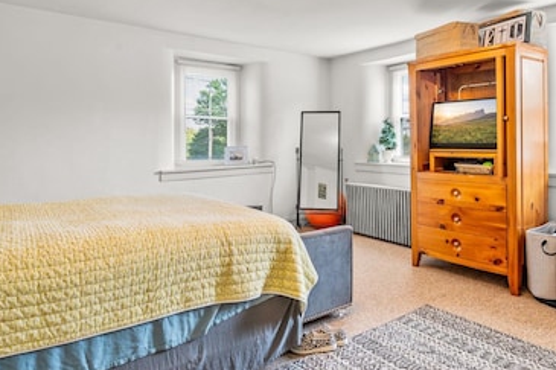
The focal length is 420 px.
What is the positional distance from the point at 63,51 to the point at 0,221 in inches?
80.8

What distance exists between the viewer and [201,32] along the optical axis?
4165 millimetres

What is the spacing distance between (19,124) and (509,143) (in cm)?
379

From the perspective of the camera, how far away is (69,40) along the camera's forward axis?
3.63 metres

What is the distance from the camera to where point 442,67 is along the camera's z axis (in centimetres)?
349

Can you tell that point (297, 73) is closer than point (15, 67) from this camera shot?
No

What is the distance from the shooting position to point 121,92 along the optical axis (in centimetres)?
394

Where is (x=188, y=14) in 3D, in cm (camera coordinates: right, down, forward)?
(-76, -147, 357)

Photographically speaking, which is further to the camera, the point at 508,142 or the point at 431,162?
the point at 431,162

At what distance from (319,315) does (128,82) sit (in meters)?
2.78

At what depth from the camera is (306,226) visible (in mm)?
5358

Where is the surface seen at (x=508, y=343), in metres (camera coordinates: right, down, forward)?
(1.27, 0.86, 2.28)

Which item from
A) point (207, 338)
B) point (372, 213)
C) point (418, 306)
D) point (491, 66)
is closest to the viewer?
point (207, 338)

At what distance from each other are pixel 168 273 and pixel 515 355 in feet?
5.90

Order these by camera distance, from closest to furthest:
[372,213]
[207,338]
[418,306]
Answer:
[207,338], [418,306], [372,213]

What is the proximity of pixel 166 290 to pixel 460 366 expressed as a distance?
1.47 m

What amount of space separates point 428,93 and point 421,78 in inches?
6.5

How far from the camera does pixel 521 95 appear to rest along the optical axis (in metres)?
2.90

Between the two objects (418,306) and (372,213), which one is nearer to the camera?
(418,306)

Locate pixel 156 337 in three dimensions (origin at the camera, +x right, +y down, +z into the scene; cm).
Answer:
(-48, 60, 175)

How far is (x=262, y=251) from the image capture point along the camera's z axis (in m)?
2.01

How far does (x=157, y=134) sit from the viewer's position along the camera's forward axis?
13.8ft

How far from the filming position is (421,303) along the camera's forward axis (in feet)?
9.44
